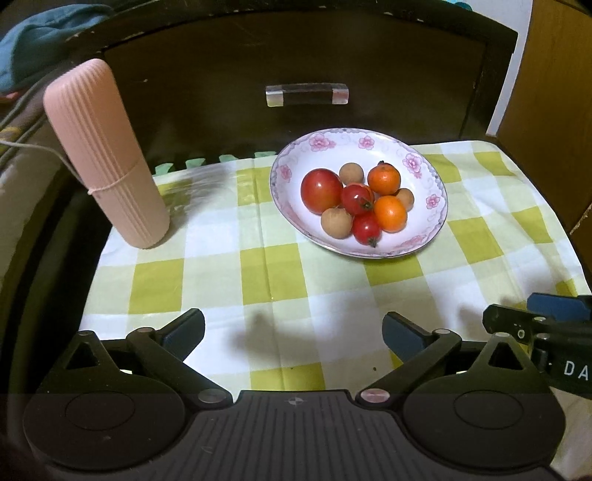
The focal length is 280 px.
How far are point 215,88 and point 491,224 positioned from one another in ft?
1.190

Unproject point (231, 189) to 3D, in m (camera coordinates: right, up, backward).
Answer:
(-0.074, 0.070, -0.309)

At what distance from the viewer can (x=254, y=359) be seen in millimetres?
206

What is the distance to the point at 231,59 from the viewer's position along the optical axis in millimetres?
241

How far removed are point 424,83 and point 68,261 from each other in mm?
479

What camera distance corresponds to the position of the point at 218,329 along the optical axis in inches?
8.63

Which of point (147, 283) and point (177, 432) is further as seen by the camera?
point (147, 283)

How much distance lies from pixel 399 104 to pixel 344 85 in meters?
0.080

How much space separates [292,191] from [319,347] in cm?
16.0

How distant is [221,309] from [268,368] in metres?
0.065

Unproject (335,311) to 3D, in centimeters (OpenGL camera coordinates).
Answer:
(3.4, -5.2, -23.0)

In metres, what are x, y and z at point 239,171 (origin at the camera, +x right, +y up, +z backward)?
(-0.068, 0.096, -0.324)

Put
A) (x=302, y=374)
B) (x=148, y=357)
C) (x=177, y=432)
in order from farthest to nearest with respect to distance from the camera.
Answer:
(x=302, y=374) > (x=148, y=357) > (x=177, y=432)

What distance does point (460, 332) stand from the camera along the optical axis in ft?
0.691

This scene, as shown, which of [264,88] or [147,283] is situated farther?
[264,88]

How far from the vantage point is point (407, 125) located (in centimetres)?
32.2

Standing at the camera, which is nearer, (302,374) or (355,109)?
(302,374)

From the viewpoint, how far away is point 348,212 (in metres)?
0.241

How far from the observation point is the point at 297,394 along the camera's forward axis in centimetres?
6.1

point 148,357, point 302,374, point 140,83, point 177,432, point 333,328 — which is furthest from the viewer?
point 140,83

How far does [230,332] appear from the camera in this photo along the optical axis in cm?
21.8

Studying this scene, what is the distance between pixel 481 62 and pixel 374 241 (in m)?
0.289

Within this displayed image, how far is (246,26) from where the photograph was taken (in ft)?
0.691
